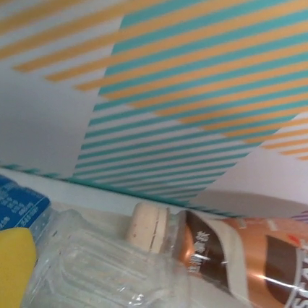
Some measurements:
> How far should the end effector advance along its axis to be level with the brown-labelled bottle seen at x=254, y=254? Answer in a sentence.
The along-axis distance from the fingertips to the brown-labelled bottle seen at x=254, y=254 works out to 1.7 in.
> Vertical misalignment, gripper frame, to the brown-labelled bottle seen at x=254, y=254: how much and which way? Answer in a sentence.
The up/down move of the end effector in its own frame that lines it up with the brown-labelled bottle seen at x=254, y=254 is 2.2 in down.
> left or right for the brown-labelled bottle seen at x=254, y=254
Answer in a sentence.
For alignment with the brown-labelled bottle seen at x=254, y=254, the direction of travel is right.
